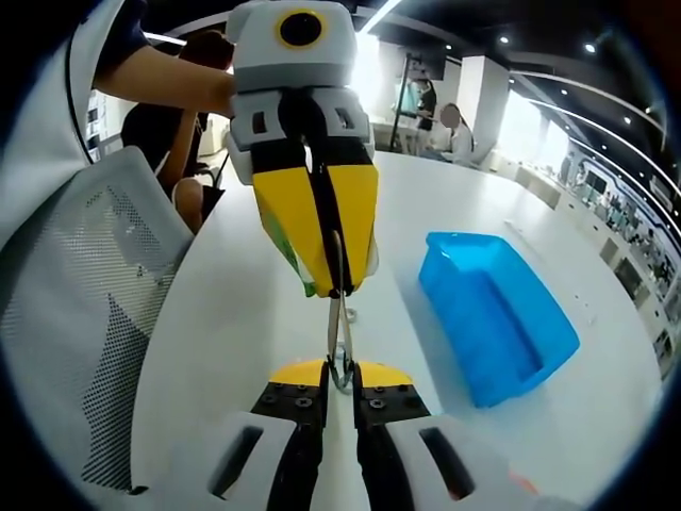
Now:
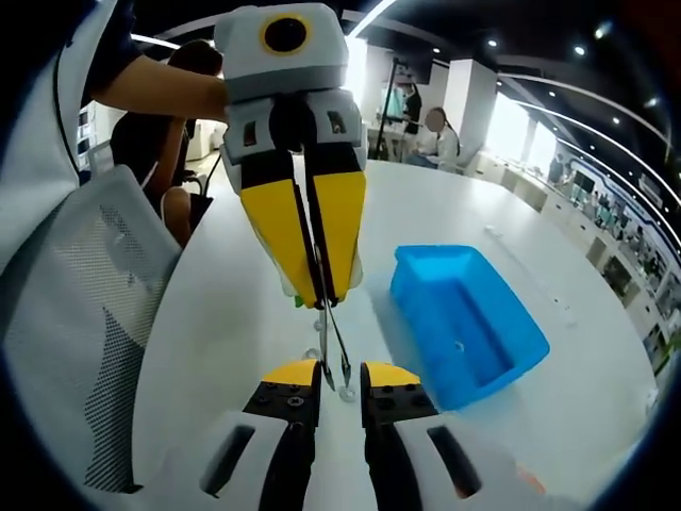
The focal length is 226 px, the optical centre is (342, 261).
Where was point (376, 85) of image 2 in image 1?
[389, 80]
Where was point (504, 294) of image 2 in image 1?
[534, 286]
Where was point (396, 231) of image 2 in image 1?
[415, 221]
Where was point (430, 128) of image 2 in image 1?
[445, 124]
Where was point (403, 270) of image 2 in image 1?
[434, 258]
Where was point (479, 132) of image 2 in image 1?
[492, 130]
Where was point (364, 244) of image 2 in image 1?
[388, 232]
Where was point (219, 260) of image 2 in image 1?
[234, 246]
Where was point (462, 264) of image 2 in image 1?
[491, 254]
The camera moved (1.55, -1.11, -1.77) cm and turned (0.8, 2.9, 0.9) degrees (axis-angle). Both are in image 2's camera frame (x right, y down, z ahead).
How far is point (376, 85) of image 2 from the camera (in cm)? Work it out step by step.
Match in image 1: (389, 80)
Lens distortion: too large to triangulate
Depth by eye ≈ 298.5 cm
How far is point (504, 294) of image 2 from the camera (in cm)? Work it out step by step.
Match in image 1: (534, 286)
Lens distortion: too large to triangulate
Depth by eye ≈ 20.5 cm
